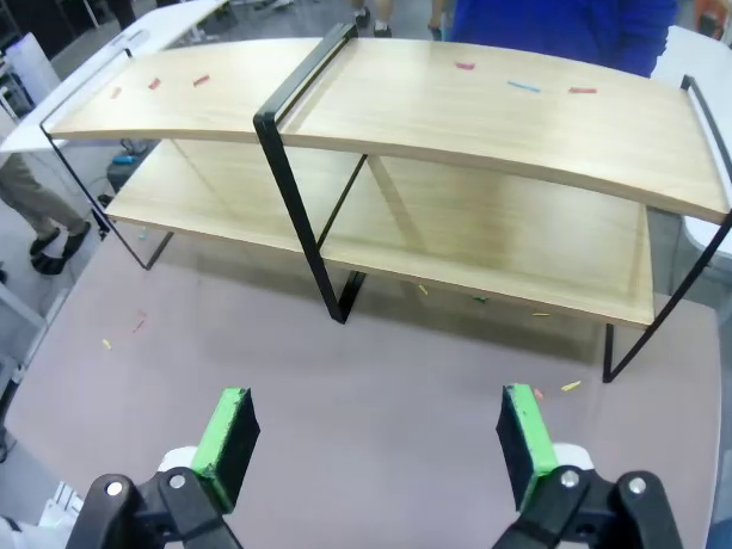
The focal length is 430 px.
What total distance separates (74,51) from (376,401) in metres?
5.278

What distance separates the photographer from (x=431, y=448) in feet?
1.695

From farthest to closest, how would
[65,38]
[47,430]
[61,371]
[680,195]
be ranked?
[65,38]
[61,371]
[47,430]
[680,195]

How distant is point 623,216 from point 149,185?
2.345 ft

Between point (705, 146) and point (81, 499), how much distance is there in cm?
94.3

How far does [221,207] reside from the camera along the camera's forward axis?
0.588 meters

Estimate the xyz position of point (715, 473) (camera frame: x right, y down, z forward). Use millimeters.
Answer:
(489, 277, 410)

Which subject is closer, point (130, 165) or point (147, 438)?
point (147, 438)

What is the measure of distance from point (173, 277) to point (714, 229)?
99.5 centimetres

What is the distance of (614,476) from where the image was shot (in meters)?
0.449

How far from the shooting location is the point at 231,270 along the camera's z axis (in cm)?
72.7

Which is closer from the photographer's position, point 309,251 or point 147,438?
point 309,251

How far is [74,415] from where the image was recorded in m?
0.603

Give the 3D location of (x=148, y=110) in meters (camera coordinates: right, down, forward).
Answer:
(-0.256, -0.194, 0.439)

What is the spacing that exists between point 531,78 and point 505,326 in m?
0.353

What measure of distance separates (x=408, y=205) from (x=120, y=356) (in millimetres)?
548

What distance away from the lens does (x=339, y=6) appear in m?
3.351

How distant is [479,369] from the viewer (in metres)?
0.567

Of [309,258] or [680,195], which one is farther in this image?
[309,258]

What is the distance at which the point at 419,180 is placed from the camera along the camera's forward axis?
0.559 metres

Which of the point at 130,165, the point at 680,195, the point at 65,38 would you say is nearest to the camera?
the point at 680,195

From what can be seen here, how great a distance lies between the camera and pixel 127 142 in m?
1.908

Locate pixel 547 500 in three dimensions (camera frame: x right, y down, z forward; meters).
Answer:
(0.039, 0.049, 0.079)
